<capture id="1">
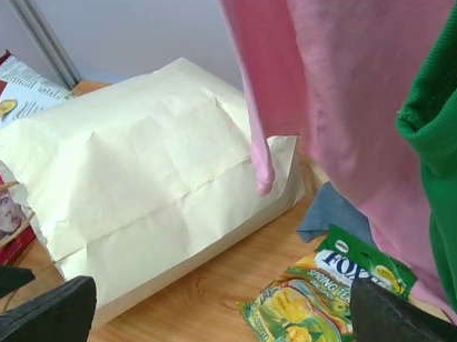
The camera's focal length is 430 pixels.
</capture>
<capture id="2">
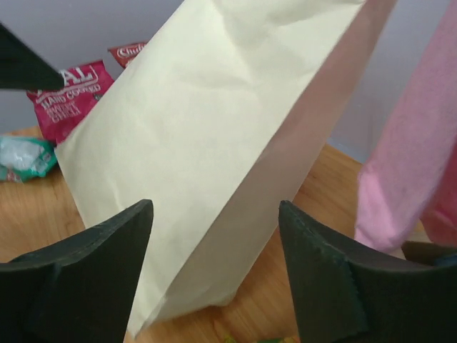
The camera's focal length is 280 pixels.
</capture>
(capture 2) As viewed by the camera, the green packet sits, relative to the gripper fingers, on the left.
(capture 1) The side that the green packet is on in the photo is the right.
